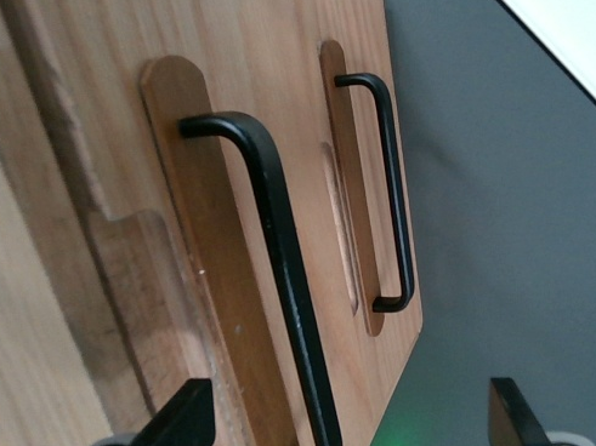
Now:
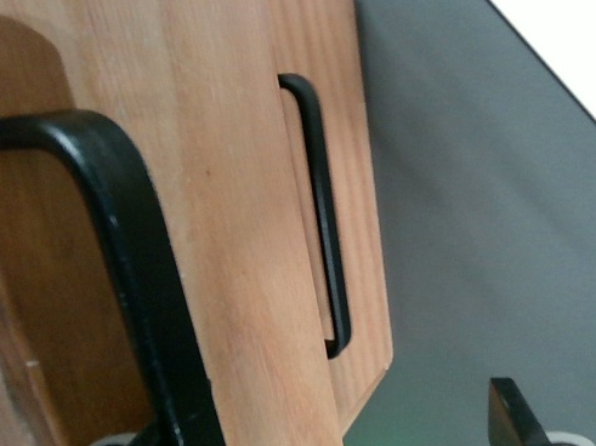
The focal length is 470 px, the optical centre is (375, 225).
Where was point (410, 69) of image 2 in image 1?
[437, 68]
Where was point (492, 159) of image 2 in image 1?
[510, 142]
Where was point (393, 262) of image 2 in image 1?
[422, 239]
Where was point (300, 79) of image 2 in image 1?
[375, 79]
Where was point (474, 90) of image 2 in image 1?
[494, 84]
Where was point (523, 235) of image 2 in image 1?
[539, 206]
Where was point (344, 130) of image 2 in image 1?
hidden
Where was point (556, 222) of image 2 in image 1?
[567, 193]
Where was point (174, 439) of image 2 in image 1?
on the gripper
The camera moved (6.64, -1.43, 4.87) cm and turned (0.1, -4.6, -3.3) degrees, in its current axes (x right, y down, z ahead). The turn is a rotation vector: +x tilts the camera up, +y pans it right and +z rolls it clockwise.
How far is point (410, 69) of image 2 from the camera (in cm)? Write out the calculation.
Same point in image 1: (437, 68)
Lens distortion: small
Corrected for the turn = (437, 68) rotated by (-0.1, 4.6, 3.3) degrees = (485, 72)
Shift in x = 485 − 410 = 75 px
Pixels from centre = 485 − 375 = 110 px
Depth = (focal length × move right − pixels from centre × move ahead) ÷ shift = (470 × 6.64 − 110 × 4.87) ÷ 75 = (3120.8 − 535.7) ÷ 75 = 2585.1 ÷ 75 = 34.5 cm
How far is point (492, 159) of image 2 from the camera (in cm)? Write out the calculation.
Same point in image 1: (510, 142)
Lens distortion: small
Corrected for the turn = (510, 142) rotated by (-0.1, 4.6, 3.3) degrees = (557, 150)
Shift in x = 557 − 492 = 65 px
Pixels from centre = 557 − 375 = 182 px
Depth = (focal length × move right − pixels from centre × move ahead) ÷ shift = (470 × 6.64 − 182 × 4.87) ÷ 65 = (3120.8 − 886.34) ÷ 65 = 2234.46 ÷ 65 = 34.4 cm
